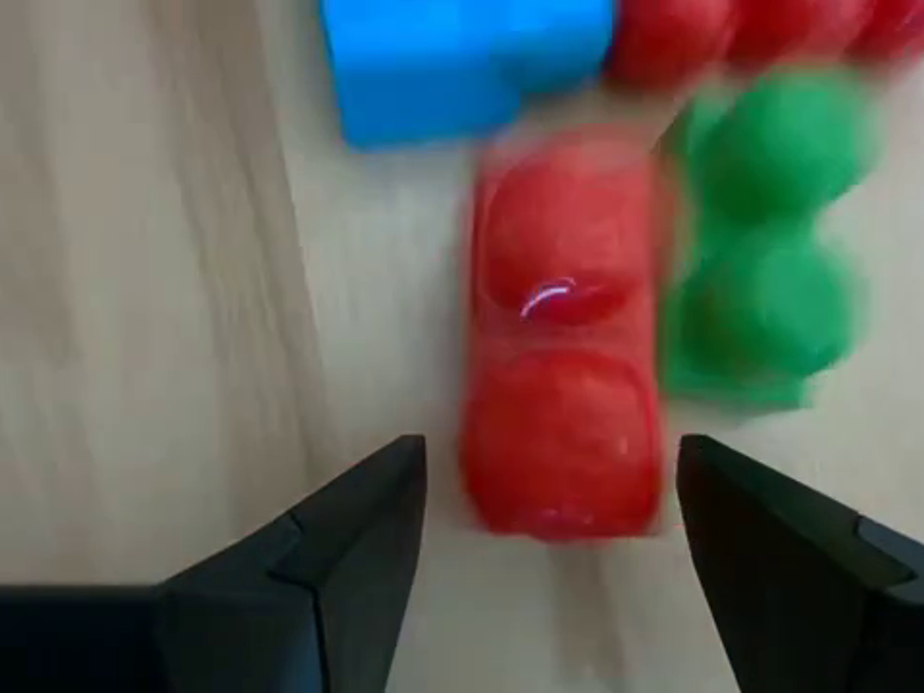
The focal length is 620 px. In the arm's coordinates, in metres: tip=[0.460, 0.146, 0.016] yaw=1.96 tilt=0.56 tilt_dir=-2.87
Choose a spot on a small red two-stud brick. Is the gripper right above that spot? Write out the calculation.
Small red two-stud brick: at (564, 328)
Where the gripper would land: (552, 454)
Gap right in the picture ≈ 0.001 m
Gap up in the picture ≈ 0.021 m
Picture right, in the arm's axes = (cos(yaw), sin(yaw)) = (cos(1.96), sin(1.96)) = (-0.379, 0.925)
Picture up, in the arm's axes = (-sin(yaw), cos(yaw)) = (-0.925, -0.379)
Move = gap right · picture right + gap up · picture up = 0.001 · (-0.379, 0.925) + 0.021 · (-0.925, -0.379) = (-0.020, -0.007) m
Target = tip + move = (0.460, 0.146) + (-0.020, -0.007) = (0.440, 0.139) m
Distance to move = √((-0.020)² + (-0.007)²) = 0.021 m
Lined up (within 0.02 m)? 0.021 ≥ 0.02, so no
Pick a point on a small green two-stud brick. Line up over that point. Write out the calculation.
Small green two-stud brick: at (759, 253)
Where the gripper would land: (552, 454)
Gap right in the picture ≈ 0.033 m
Gap up in the picture ≈ 0.034 m
Picture right, in the arm's axes = (cos(yaw), sin(yaw)) = (cos(1.96), sin(1.96)) = (-0.379, 0.925)
Picture up, in the arm's axes = (-sin(yaw), cos(yaw)) = (-0.925, -0.379)
Move = gap right · picture right + gap up · picture up = 0.033 · (-0.379, 0.925) + 0.034 · (-0.925, -0.379) = (-0.044, 0.018) m
Target = tip + move = (0.460, 0.146) + (-0.044, 0.018) = (0.416, 0.164) m
Distance to move = √((-0.044)² + 0.018²) = 0.048 m
Already lined up (within 0.02 m)? 0.048 ≥ 0.02, so no
